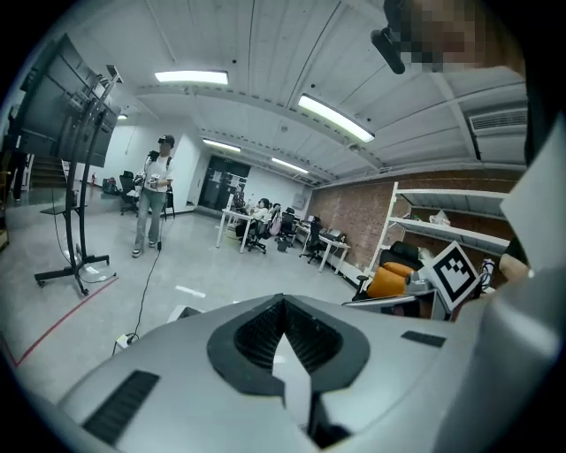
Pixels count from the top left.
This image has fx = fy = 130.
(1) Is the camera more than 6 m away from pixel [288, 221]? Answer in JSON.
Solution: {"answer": false}
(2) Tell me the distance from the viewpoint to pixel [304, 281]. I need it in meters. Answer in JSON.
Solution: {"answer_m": 2.2}
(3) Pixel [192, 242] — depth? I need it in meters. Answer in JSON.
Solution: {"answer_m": 2.3}
